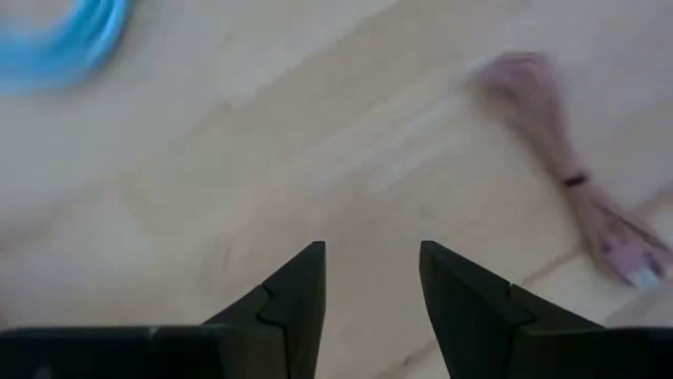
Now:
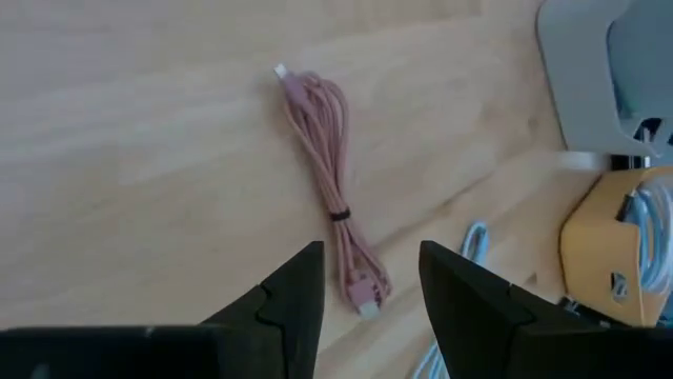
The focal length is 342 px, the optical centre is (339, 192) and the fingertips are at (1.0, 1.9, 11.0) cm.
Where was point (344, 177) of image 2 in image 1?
[570, 140]
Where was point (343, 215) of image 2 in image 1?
[577, 180]
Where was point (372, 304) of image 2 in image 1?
[647, 272]
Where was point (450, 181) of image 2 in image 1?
out of view
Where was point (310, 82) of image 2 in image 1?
[509, 61]
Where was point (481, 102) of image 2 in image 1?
out of view
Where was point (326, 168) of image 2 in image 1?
[547, 138]
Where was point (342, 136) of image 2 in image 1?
[555, 101]
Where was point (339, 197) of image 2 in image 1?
[567, 162]
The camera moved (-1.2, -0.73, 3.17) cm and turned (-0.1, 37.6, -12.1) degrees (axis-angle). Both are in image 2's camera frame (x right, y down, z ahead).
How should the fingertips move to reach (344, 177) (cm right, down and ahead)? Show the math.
In image 1: (570, 140)
Lens distortion: small, but the parallax is too slight for a reliable depth
Depth ≈ 22.6 cm
Right of the camera = (x - centre x) × depth / focal length = (344 - 339) × 22.6 / 342 = 0.3 cm
Down from the camera = (y - centre y) × depth / focal length = (177 - 192) × 22.6 / 342 = -1.0 cm
From the fingertips = (right, down, depth) - fingertips = (0.3, -1.0, 22.6) - (1.0, 1.9, 11.0) = (-0.7, -2.9, 11.6) cm
Would the fingertips close on that exact spot? no
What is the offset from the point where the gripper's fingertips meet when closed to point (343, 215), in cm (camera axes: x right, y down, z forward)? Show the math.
In image 1: (577, 180)
Lens distortion: small, but the parallax is too slight for a reliable depth
Depth ≈ 21.7 cm
Right of the camera = (x - centre x) × depth / focal length = (343 - 339) × 21.7 / 342 = 0.3 cm
Down from the camera = (y - centre y) × depth / focal length = (215 - 192) × 21.7 / 342 = 1.5 cm
From the fingertips = (right, down, depth) - fingertips = (0.3, 1.5, 21.7) - (1.0, 1.9, 11.0) = (-0.7, -0.4, 10.7) cm
Would the fingertips close on that exact spot? no
